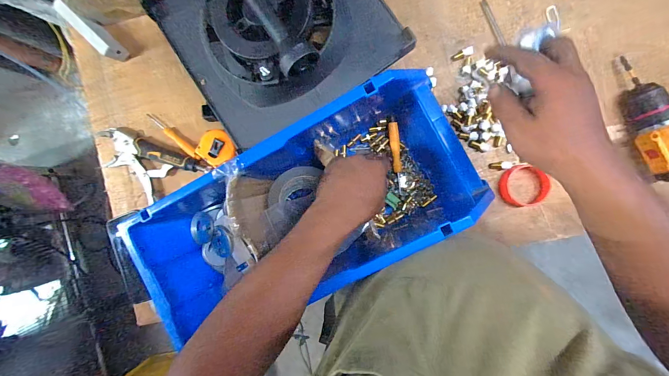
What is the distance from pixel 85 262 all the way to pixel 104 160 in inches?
52.02

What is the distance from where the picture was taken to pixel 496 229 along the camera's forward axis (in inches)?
18.70

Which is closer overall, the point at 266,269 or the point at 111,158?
the point at 266,269

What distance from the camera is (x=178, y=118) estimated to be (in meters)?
0.55

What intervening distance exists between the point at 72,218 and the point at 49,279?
0.33 meters

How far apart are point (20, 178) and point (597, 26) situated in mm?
1735

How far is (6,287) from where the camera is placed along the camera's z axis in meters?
1.18

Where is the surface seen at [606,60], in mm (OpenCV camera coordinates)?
(424, -199, 451)

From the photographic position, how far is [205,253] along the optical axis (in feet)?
1.53

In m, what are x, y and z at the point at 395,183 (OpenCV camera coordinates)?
(0.103, -0.008, 0.483)

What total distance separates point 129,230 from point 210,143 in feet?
0.62

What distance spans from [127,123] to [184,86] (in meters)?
0.13

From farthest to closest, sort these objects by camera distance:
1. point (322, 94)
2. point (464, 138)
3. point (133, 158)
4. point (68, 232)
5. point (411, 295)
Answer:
point (68, 232) > point (133, 158) > point (464, 138) > point (322, 94) > point (411, 295)

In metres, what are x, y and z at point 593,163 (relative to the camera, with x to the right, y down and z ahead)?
(0.209, -0.020, 0.233)

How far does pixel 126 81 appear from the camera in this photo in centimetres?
55.2

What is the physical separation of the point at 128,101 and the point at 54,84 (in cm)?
126.0

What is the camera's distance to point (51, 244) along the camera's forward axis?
51.38 inches

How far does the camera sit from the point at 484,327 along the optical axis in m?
0.21

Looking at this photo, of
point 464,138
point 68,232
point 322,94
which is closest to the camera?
point 322,94

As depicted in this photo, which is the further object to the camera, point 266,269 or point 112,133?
point 112,133

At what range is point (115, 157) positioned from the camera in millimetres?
557

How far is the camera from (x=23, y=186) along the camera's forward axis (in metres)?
1.11

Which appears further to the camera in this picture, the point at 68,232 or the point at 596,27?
the point at 68,232
